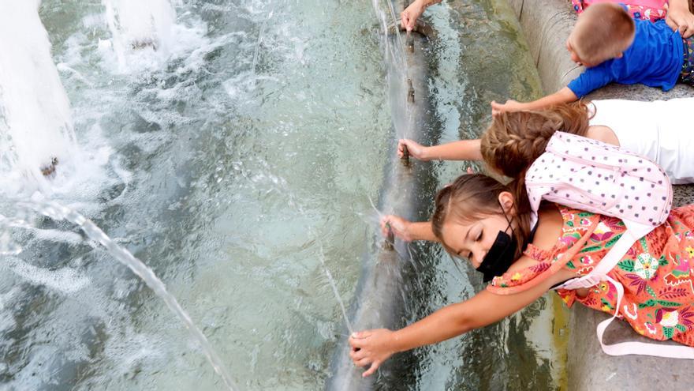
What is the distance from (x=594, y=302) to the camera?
2.07 meters

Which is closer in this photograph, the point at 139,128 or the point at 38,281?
the point at 38,281

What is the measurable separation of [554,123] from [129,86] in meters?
2.69

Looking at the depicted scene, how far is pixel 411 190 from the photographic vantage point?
282 centimetres

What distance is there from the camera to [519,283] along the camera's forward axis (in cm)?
195

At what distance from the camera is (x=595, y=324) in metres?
2.08

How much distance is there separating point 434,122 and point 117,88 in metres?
1.98

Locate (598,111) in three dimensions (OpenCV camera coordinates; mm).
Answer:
(1026, -340, 2553)

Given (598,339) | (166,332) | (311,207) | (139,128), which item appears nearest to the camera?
(598,339)

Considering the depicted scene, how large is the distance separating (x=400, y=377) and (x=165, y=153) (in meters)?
1.87

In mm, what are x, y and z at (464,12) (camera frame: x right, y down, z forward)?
(865, -1343, 4602)

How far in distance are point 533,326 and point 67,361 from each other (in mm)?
1803

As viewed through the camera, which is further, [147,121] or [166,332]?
[147,121]

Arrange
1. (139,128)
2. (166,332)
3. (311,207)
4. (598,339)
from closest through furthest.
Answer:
(598,339), (166,332), (311,207), (139,128)

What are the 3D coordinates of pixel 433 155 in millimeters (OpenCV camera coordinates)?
(393, -183, 2855)

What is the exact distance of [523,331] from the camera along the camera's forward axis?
2465 mm

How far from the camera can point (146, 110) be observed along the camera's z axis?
145 inches

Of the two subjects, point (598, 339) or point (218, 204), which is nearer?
point (598, 339)

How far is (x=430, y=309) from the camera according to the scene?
2467 mm

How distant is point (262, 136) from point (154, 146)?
1.95 ft

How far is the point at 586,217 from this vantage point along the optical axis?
2031mm

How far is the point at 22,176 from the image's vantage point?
329cm

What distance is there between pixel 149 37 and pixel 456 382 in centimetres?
328
